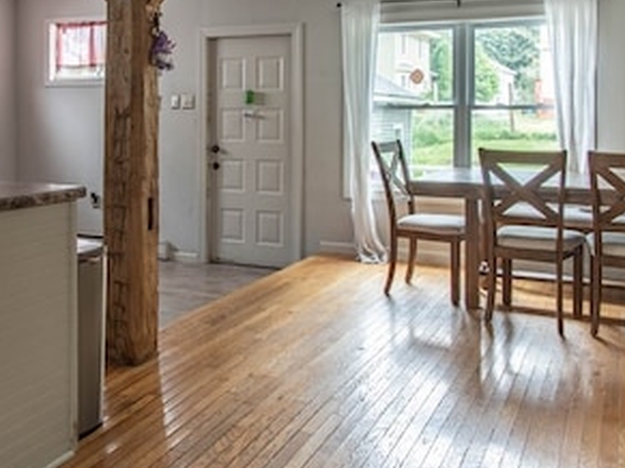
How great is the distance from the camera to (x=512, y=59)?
6.07m

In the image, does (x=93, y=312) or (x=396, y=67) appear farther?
(x=396, y=67)

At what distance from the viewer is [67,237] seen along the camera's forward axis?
2520 millimetres

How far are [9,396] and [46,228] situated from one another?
0.52 metres

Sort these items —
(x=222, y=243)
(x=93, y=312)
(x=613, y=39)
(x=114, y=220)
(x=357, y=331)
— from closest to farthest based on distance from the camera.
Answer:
(x=93, y=312), (x=114, y=220), (x=357, y=331), (x=613, y=39), (x=222, y=243)

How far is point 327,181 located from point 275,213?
522 millimetres

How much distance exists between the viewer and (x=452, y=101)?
628cm

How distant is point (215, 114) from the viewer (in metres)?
6.73

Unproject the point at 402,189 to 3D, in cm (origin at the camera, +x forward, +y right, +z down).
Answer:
(542, 58, -30)

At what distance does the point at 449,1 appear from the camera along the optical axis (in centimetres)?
607

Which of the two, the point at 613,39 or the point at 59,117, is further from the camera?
the point at 59,117

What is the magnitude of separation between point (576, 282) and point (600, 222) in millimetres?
467

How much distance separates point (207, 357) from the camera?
379 cm

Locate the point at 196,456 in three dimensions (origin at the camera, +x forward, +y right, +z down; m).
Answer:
(2.68, -0.39, 0.75)

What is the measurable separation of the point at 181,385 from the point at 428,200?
3.42 m

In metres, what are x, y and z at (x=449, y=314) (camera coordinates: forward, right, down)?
(4.81, 0.78, 0.46)

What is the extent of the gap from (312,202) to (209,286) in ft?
4.32

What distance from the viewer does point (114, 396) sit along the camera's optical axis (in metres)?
3.18

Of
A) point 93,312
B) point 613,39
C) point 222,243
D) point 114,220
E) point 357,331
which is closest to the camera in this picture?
point 93,312

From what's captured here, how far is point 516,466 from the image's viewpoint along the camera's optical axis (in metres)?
2.76

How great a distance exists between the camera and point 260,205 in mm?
6743

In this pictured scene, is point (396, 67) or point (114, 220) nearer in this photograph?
point (114, 220)

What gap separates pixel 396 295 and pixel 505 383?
5.57ft
